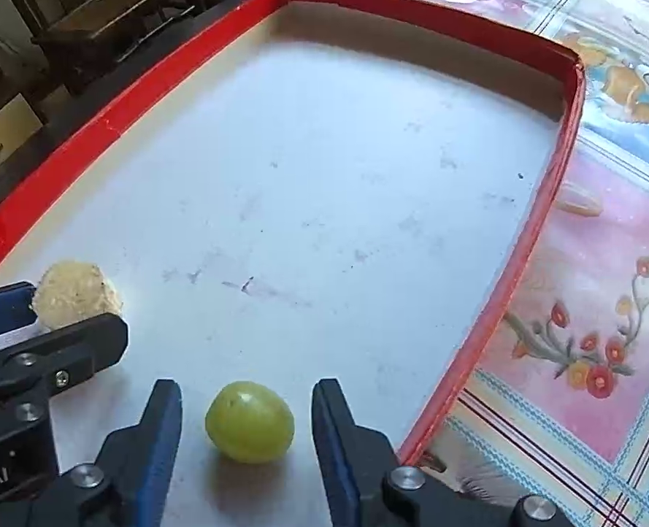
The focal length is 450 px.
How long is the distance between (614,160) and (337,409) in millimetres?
186

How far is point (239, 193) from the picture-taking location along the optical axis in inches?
7.57

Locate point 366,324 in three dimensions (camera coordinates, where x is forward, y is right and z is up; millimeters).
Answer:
(153, 14, -21)

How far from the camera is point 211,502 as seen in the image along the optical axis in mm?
123

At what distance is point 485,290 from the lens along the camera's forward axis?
0.155m

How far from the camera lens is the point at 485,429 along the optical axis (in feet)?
0.432

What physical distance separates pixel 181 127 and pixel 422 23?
0.151m

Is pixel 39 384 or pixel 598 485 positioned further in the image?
pixel 598 485

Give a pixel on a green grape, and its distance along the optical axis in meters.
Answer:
(250, 422), 0.118 meters

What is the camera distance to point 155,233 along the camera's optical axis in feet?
0.607

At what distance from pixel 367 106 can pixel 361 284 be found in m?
0.101

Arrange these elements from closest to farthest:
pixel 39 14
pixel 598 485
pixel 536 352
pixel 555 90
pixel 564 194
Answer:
1. pixel 598 485
2. pixel 536 352
3. pixel 564 194
4. pixel 555 90
5. pixel 39 14

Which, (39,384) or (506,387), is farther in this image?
(506,387)

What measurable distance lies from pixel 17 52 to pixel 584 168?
6.367 ft

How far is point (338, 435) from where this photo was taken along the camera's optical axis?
9.5 centimetres

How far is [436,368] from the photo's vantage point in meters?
0.142

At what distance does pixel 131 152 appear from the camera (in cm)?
21.8

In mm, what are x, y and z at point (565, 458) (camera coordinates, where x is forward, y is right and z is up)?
(122, 82, -61)
